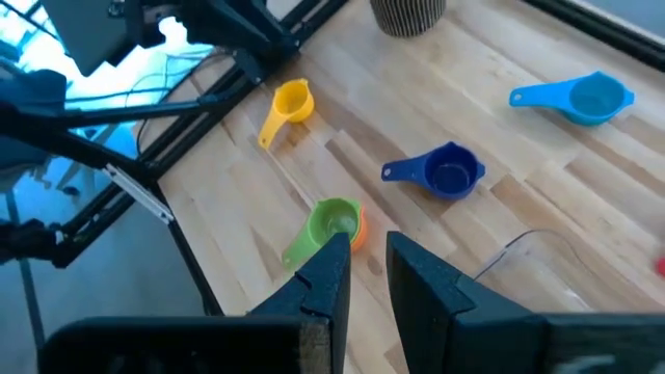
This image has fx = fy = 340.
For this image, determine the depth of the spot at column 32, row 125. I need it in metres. Maybe 0.51 m.
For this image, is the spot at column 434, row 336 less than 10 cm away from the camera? Yes
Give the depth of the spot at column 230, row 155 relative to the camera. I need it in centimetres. 68 cm or so.
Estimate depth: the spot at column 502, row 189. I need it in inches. Roughly 19 in.
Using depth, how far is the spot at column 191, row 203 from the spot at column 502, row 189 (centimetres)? About 56 cm.
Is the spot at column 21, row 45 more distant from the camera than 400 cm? No
